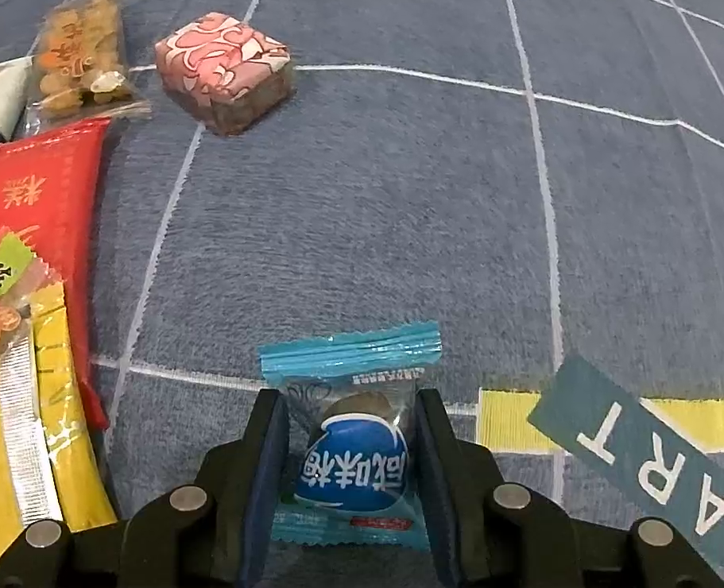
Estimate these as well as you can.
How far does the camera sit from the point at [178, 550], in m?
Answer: About 0.064 m
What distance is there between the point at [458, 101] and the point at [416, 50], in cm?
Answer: About 3.3 cm
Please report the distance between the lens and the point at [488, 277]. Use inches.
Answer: About 5.7 in
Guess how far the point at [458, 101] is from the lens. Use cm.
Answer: About 17.4 cm
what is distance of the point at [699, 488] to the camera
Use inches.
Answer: About 4.6 in
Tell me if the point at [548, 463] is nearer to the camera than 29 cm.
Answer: Yep
